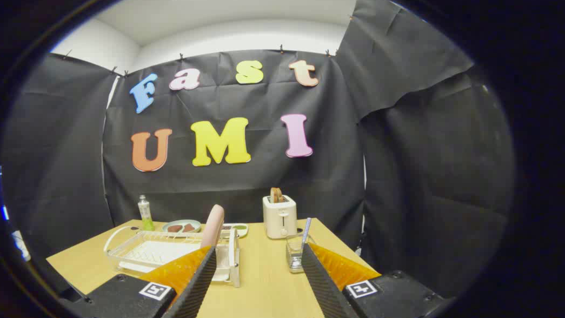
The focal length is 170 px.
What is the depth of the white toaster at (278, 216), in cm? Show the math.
True size ≈ 13.0 cm
Edge pixels: (263, 217), (295, 215)
Apparent size = √((295 - 263)² + (217 - 215)²) = 32 px
Distance from the camera = focal length · true size / apparent size = 170 · 13.0 / 32 = 69.1 cm
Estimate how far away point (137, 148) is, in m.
0.94
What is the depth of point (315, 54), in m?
1.00
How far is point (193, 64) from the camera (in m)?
0.96
